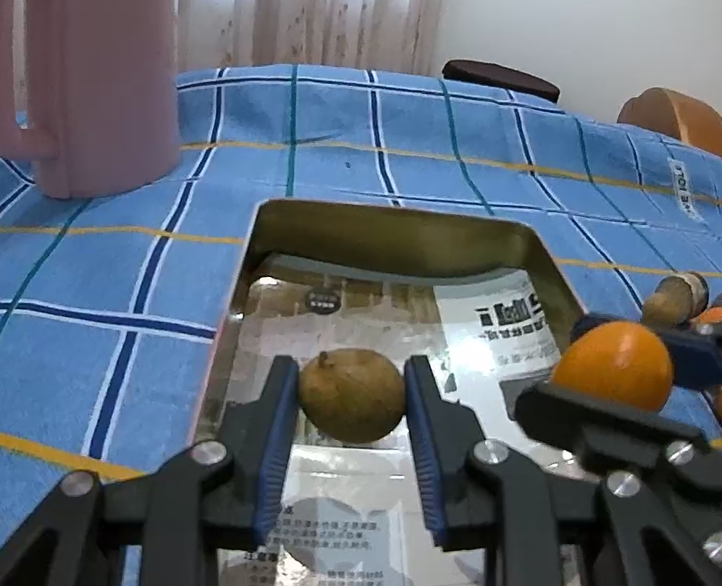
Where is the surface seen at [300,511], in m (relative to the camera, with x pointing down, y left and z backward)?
(0.076, 0.020, -0.140)

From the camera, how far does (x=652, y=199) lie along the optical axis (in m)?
0.41

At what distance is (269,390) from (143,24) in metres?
0.29

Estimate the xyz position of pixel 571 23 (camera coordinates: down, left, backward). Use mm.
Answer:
(-1482, -1202, -1939)

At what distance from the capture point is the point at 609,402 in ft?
0.32

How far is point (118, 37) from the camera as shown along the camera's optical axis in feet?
0.77

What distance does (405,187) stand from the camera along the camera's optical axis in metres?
0.35

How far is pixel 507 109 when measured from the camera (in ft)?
1.38

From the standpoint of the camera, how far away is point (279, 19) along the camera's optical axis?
117.4cm

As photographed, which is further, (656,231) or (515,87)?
(515,87)

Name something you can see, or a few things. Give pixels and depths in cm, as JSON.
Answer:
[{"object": "pink jug", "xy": [89, 53], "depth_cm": 22.7}, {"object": "brown round fruit", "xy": [351, 394], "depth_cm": 10.6}, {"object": "open metal tin", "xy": [393, 230], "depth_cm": 22.9}]

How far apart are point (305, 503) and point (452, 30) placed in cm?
269.8

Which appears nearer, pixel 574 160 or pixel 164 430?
pixel 164 430

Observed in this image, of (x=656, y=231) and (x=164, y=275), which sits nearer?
(x=164, y=275)

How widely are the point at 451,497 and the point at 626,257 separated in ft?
1.02

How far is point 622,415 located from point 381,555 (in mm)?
90

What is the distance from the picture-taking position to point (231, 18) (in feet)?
3.33

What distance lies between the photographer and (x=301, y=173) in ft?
1.13
